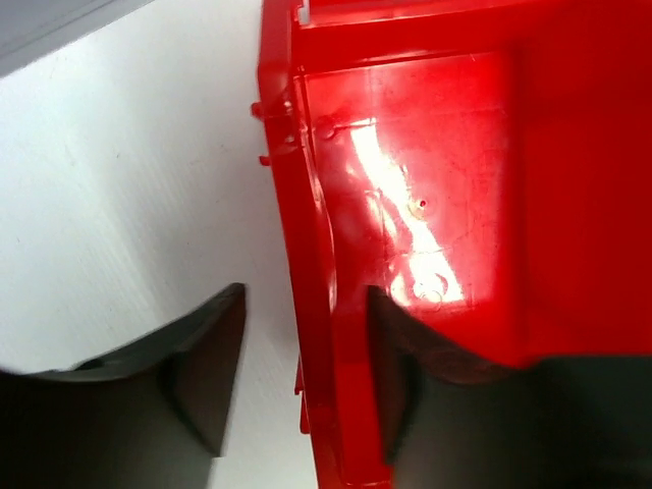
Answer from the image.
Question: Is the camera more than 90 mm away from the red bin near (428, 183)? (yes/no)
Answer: yes

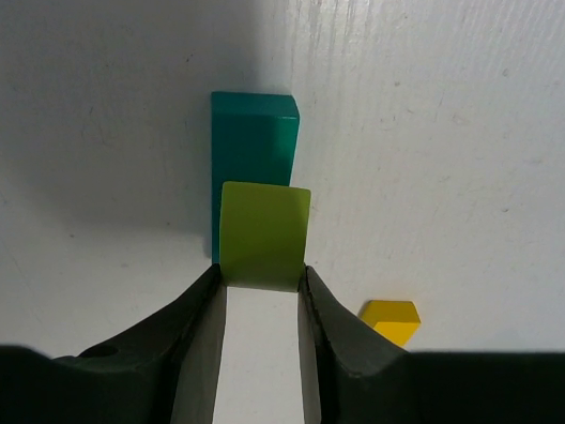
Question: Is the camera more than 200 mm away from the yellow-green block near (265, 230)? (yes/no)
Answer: no

